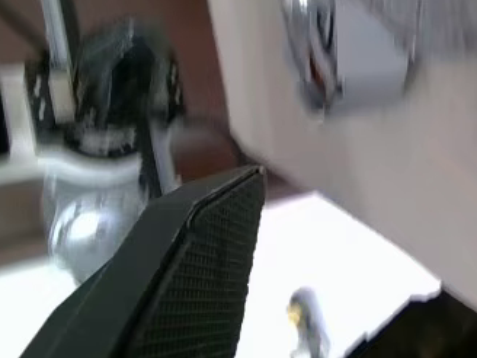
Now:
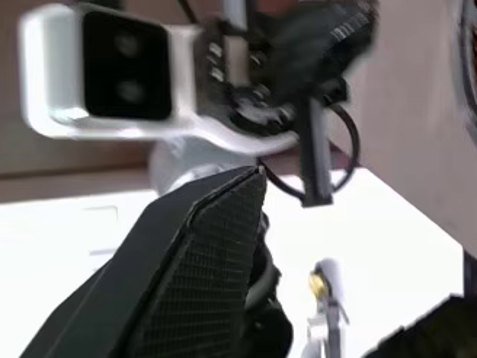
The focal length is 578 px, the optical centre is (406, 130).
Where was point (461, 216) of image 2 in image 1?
[330, 187]
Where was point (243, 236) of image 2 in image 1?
on the gripper
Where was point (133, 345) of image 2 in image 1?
on the gripper
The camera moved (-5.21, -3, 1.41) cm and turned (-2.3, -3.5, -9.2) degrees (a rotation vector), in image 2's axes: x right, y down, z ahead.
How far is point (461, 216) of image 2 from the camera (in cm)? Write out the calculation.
Same point in image 1: (330, 187)
Lens distortion: small
Corrected for the turn = (330, 187) rotated by (2.3, 3.5, 9.2) degrees = (359, 154)
Shift in x = 359 - 461 = -102 px
Pixels from centre = 359 - 406 = -47 px
Depth = (focal length * move right - pixels from centre * move ahead) / shift = (578 * (-5.21) - (-47) * 1.41) / (-102) = (-3011.38 - (-66.27)) / (-102) = -2945.11 / (-102) = 28.9 cm
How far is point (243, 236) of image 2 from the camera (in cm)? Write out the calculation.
Same point in image 1: it moves with the camera, so can't triangulate
Estimated depth ~ 9.1 cm
